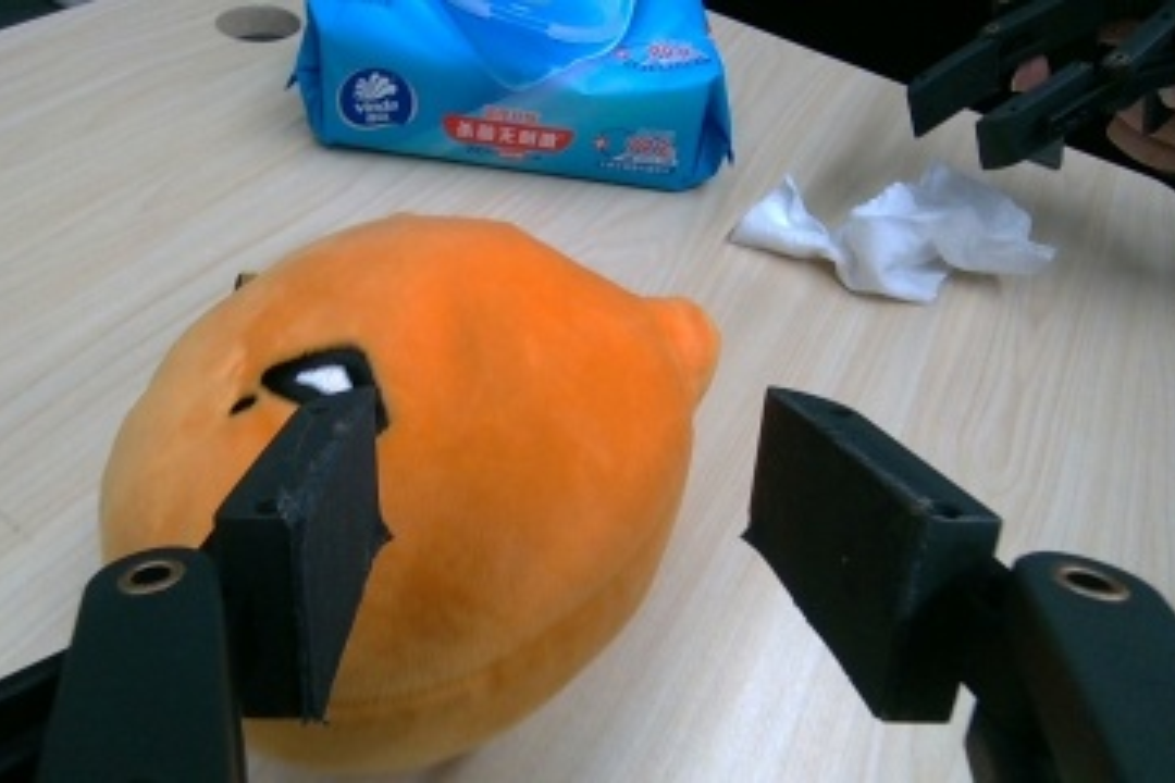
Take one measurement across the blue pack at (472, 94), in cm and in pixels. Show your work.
Actual span ≈ 19.6 cm
Edge pixels: (301, 94), (726, 94)
Span in pixels = 726 − 301 = 425 px
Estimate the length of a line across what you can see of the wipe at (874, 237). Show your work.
Actual span ≈ 11.8 cm
Edge pixels: (769, 247), (1029, 224)
Span in pixels = √((1029 − 769)² + (247 − 224)²) = 261 px
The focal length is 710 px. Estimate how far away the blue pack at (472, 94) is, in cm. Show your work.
Depth = focal length × actual span / span in pixels = 710 × 19.6 / 425 = 32.7 cm
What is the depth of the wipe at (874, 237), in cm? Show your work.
Depth = focal length × actual span / span in pixels = 710 × 11.8 / 261 = 32.1 cm
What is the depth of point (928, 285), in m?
0.33
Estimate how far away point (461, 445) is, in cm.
12.8
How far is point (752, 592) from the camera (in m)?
0.23
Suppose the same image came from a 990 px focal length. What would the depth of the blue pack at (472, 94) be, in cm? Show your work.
Depth = focal length × actual span / span in pixels = 990 × 19.6 / 425 = 45.7 cm
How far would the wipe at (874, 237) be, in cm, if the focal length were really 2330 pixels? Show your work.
Depth = focal length × actual span / span in pixels = 2330 × 11.8 / 261 = 105.3 cm
